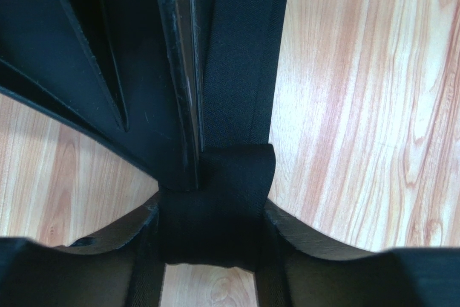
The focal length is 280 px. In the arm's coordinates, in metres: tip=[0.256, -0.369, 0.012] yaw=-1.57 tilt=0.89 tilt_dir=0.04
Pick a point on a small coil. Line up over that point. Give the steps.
Small coil: at (217, 192)
Where the gripper would land: (210, 191)
Offset right in the picture ≈ 0.004 m
Offset up in the picture ≈ 0.003 m
Picture right, in the arm's axes = (cos(yaw), sin(yaw)) = (cos(-1.57), sin(-1.57)) = (0.001, -1.000)
Picture up, in the arm's axes = (-sin(yaw), cos(yaw)) = (1.000, 0.001)
Move = offset right * picture right + offset up * picture up = 0.004 * (0.001, -1.000) + 0.003 * (1.000, 0.001) = (0.003, -0.004) m
New position = tip + move = (0.256, -0.369) + (0.003, -0.004) = (0.259, -0.373) m
Length of the move = sqrt(0.003^2 + (-0.004)^2) = 0.005 m
Already lined up (within 0.02 m)? 0.005 < 0.02, so yes
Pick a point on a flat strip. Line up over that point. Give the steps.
Flat strip: at (242, 77)
Where the gripper would land: (210, 191)
Offset right in the picture ≈ 0.016 m
Offset up in the picture ≈ 0.062 m
Picture right, in the arm's axes = (cos(yaw), sin(yaw)) = (cos(-1.57), sin(-1.57)) = (0.001, -1.000)
Picture up, in the arm's axes = (-sin(yaw), cos(yaw)) = (1.000, 0.001)
Move = offset right * picture right + offset up * picture up = 0.016 * (0.001, -1.000) + 0.062 * (1.000, 0.001) = (0.062, -0.016) m
New position = tip + move = (0.256, -0.369) + (0.062, -0.016) = (0.318, -0.385) m
Length of the move = sqrt(0.062^2 + (-0.016)^2) = 0.064 m
Already lined up (within 0.02 m)? 0.064 >= 0.02, so no
